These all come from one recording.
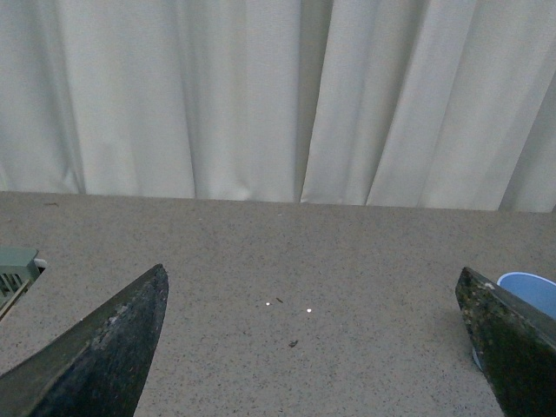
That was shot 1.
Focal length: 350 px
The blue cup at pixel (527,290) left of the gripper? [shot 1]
no
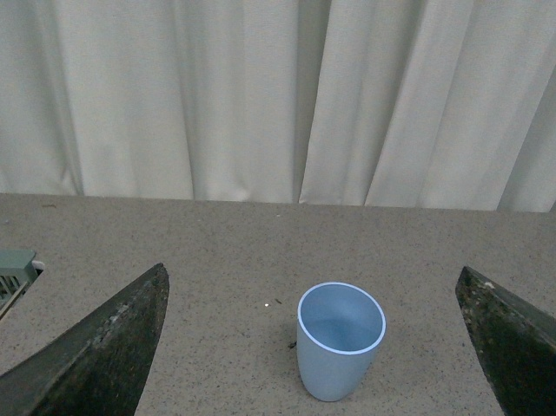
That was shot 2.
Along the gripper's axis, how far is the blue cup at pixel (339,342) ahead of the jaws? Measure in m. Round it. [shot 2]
0.18 m
